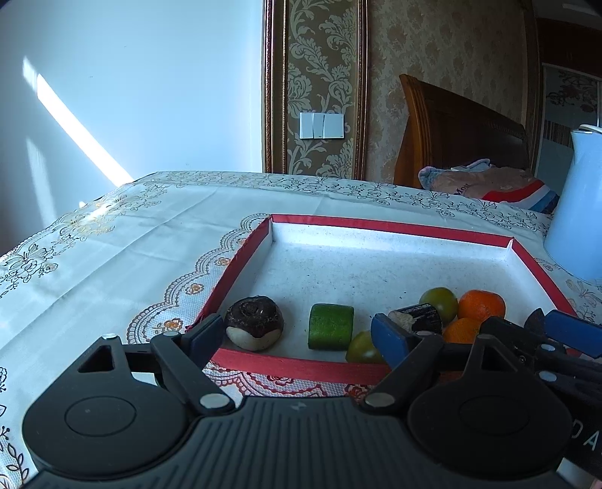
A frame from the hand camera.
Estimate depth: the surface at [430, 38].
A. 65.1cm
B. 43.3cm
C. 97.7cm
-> C.
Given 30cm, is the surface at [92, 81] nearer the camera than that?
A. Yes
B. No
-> B.
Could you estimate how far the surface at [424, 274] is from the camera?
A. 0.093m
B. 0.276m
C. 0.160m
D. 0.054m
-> B.
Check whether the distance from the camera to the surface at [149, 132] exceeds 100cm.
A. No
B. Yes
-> A.
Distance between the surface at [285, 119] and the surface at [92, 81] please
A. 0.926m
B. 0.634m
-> B.
